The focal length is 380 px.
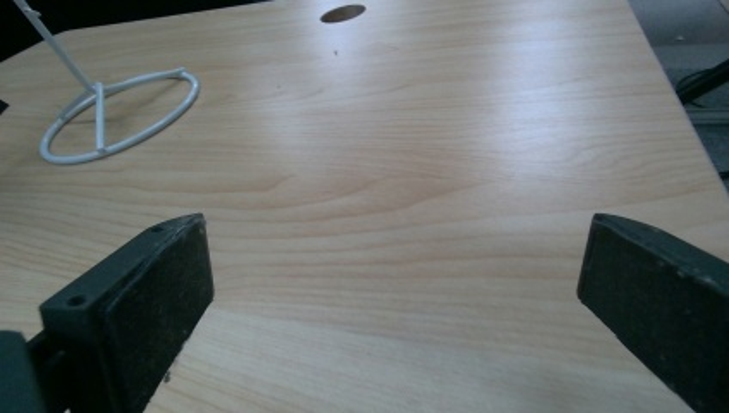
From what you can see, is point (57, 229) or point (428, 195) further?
point (57, 229)

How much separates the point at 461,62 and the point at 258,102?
155 millimetres

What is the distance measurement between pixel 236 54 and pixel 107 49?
0.830ft

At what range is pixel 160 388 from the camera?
0.455ft

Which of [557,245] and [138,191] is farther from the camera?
[138,191]

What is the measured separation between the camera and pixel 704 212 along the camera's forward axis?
0.477ft

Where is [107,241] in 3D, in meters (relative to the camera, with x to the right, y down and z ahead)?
(-0.143, 0.020, 0.207)

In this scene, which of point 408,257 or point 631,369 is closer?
point 631,369

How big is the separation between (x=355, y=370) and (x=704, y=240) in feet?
0.45

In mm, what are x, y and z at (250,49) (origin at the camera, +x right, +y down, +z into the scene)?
(-115, -159, 377)

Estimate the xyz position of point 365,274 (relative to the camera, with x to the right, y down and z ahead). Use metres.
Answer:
(0.001, 0.029, 0.157)

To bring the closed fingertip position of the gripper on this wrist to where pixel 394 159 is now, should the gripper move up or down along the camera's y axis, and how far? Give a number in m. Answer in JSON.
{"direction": "up", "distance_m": 0.032}

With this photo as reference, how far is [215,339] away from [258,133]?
0.488 ft

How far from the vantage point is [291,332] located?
14.5 cm

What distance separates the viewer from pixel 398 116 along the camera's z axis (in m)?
0.24

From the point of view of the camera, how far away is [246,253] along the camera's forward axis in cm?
17.9

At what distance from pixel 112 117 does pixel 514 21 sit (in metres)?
0.35

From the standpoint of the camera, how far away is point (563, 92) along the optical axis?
8.60 inches

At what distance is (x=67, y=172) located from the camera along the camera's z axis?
273 mm

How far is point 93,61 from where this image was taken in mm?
466

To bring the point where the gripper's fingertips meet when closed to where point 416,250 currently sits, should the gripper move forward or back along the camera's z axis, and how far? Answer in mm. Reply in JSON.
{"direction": "forward", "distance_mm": 49}

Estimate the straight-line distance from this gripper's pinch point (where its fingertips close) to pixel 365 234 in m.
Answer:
0.06

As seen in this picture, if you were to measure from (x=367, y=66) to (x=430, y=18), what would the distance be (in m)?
0.10

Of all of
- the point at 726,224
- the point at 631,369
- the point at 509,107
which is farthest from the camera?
the point at 509,107

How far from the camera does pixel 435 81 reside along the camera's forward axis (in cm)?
25.6

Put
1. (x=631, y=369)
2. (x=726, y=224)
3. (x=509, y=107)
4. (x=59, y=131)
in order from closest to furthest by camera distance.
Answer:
(x=631, y=369), (x=726, y=224), (x=509, y=107), (x=59, y=131)

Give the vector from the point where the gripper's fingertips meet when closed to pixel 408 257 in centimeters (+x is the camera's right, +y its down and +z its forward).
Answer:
(1.0, 1.5, 4.7)
